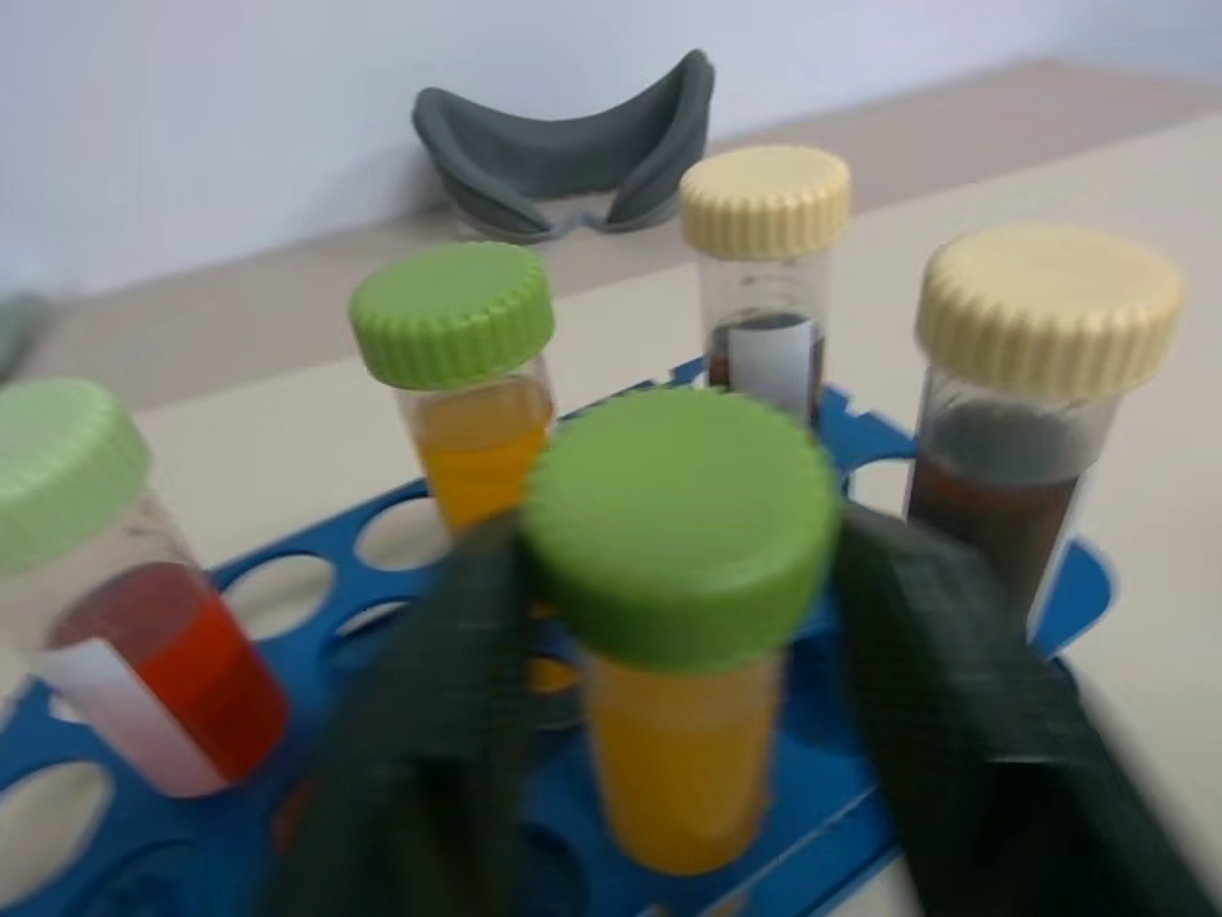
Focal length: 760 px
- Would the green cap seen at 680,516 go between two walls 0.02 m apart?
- no
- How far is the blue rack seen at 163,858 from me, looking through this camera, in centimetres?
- roughly 13.4 cm
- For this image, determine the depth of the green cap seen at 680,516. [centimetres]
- roughly 8.5 cm
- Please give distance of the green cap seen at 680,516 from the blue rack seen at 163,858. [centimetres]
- roughly 11.9 cm
